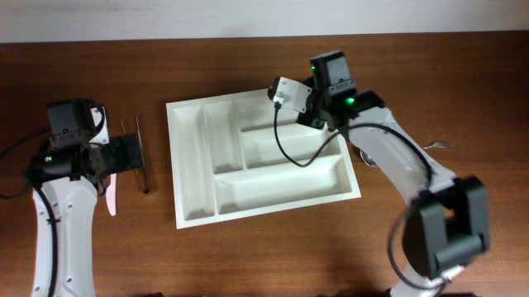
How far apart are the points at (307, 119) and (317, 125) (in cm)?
2.9
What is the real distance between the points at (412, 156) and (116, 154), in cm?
50.2
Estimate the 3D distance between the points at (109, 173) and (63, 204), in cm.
22.4
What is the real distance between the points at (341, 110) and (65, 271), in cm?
44.2
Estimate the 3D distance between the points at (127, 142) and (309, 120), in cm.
36.1
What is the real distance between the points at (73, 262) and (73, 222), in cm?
5.1
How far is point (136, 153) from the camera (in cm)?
71.2
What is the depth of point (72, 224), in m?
0.451
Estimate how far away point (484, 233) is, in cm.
47.1
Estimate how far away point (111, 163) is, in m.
0.664
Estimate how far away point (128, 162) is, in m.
0.690
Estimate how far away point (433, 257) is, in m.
0.461
